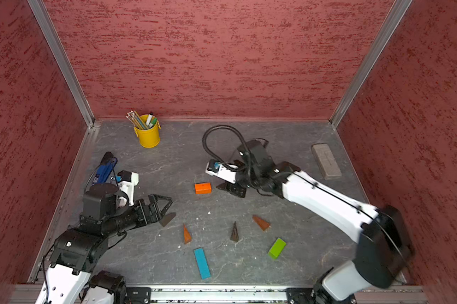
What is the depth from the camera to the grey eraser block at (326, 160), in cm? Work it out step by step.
Actual span ≈ 16.4 cm
Edges: (317, 143), (334, 178)
Span in the image = √((334 − 317)² + (178 − 143)²) = 39 px
Focal length ≈ 260 px
Distance = focal length × actual span ÷ span in the image = 260 × 16.4 ÷ 39 = 109.3 cm
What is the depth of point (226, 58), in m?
0.993
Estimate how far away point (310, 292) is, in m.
0.766
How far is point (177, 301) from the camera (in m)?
0.767
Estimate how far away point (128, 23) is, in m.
0.892
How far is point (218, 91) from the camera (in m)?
1.118
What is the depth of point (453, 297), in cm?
68.4
